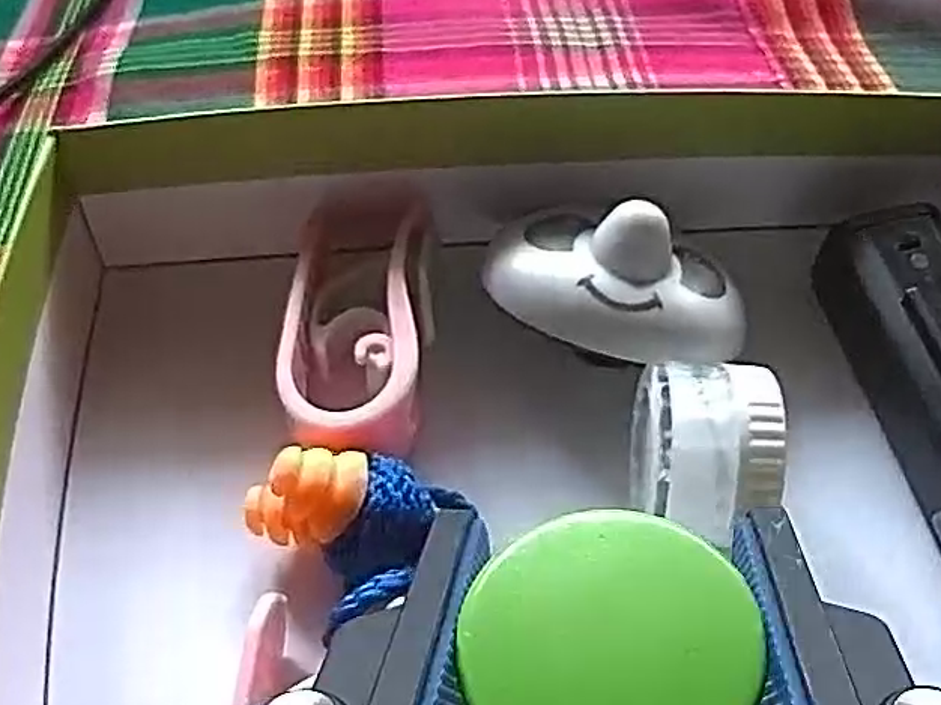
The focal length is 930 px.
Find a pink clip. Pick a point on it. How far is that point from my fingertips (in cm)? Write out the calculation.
Where the fingertips would meet: pixel (605, 541), depth ≈ 13.1 cm
Pink clip: pixel (354, 319), depth ≈ 14.1 cm
Forward = object depth - fingertip depth = 14.1 - 13.1 = 1.0 cm
Right of the fingertips ≈ -3.9 cm
Down from the fingertips ≈ -3.2 cm
Total distance = √(forward² + right² + down²) = √(1.0² + (-3.9)² + (-3.2)²) = 5.1 cm
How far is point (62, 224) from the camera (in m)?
0.137
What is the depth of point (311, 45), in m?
0.210
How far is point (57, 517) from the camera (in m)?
0.125
